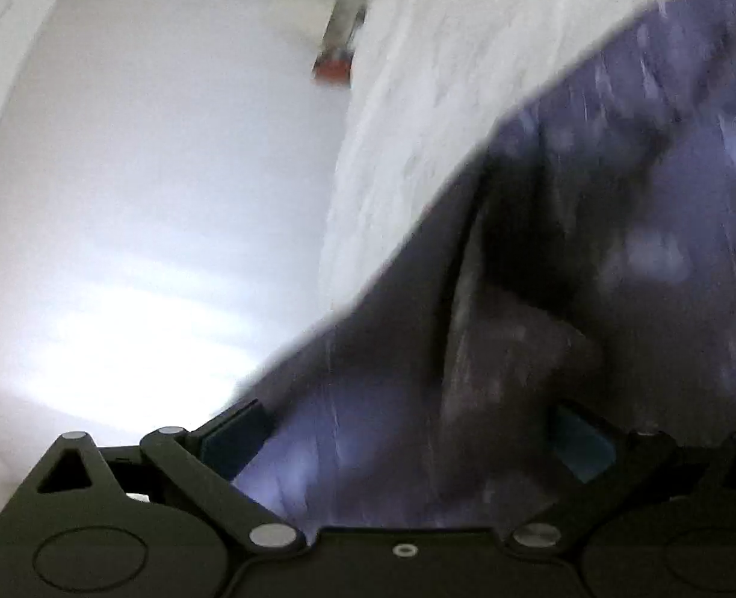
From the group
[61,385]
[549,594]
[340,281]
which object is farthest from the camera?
[61,385]

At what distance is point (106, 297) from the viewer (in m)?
1.372

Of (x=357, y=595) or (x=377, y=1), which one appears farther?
(x=377, y=1)

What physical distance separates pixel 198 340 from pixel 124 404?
0.378 m

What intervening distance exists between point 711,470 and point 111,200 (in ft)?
5.542

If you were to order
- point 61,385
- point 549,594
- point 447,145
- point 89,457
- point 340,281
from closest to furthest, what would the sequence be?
point 549,594
point 89,457
point 447,145
point 340,281
point 61,385

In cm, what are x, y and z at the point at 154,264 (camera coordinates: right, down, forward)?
(-73.7, -12.0, 141.8)

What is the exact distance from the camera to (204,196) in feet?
4.832

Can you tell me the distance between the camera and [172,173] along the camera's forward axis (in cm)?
144.2

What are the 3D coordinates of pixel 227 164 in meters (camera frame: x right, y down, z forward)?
(-0.507, -0.479, 1.499)

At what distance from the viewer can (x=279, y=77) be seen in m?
1.543

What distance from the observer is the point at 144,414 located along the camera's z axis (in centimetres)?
142.0

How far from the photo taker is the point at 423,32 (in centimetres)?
53.5

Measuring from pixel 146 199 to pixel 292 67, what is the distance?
735mm

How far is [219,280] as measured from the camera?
1.482 meters

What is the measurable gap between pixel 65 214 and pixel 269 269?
2.657ft

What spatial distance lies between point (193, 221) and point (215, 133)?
334 mm

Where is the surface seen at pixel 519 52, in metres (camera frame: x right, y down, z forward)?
(0.108, -0.183, 0.281)

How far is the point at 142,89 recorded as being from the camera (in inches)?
55.56

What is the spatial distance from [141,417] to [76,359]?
1.041 feet

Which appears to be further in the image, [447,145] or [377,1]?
[377,1]

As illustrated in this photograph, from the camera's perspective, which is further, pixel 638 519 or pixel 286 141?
pixel 286 141

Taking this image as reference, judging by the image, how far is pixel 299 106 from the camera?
1566 mm
